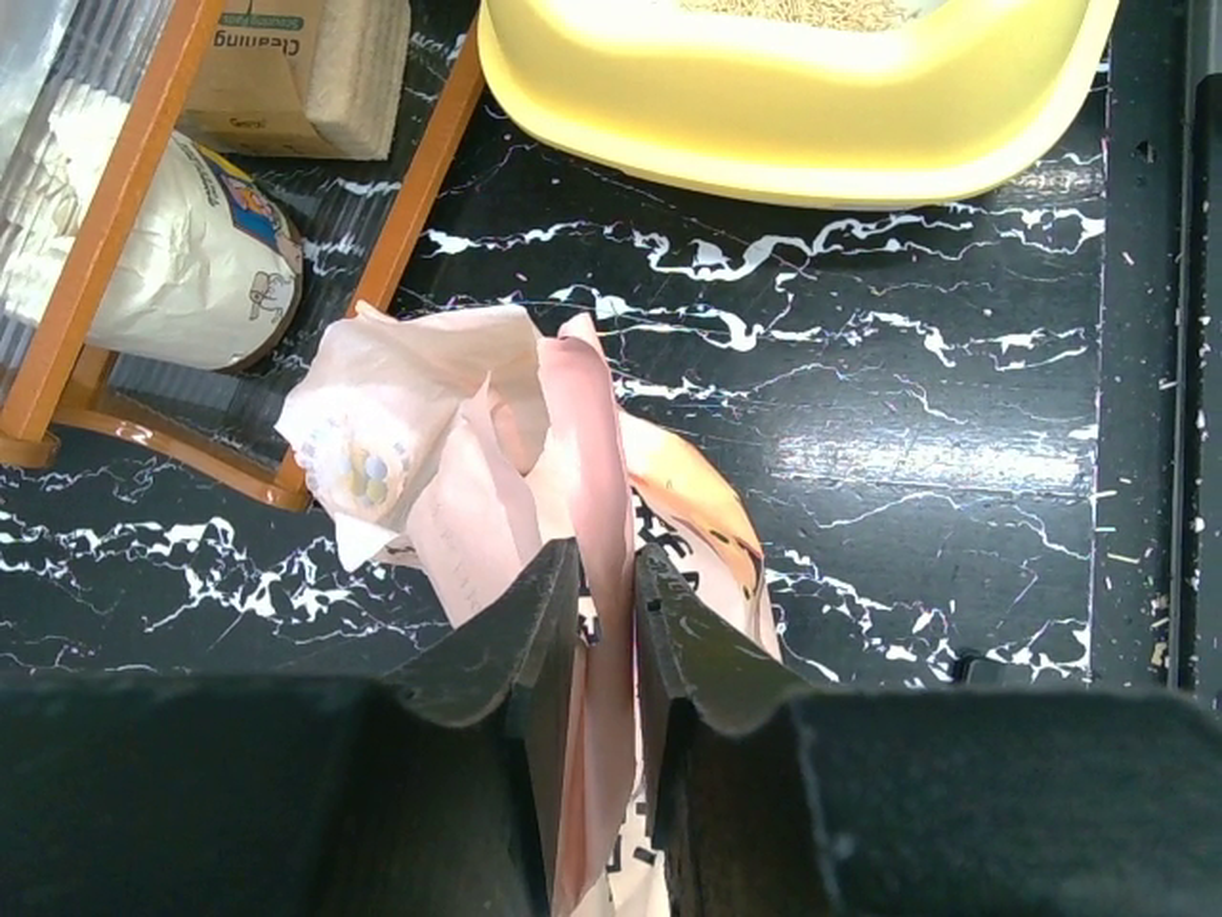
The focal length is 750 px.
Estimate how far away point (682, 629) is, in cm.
9.8
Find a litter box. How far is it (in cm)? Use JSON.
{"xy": [930, 109], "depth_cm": 28.0}
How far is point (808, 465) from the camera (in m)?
0.40
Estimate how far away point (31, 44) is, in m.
0.32
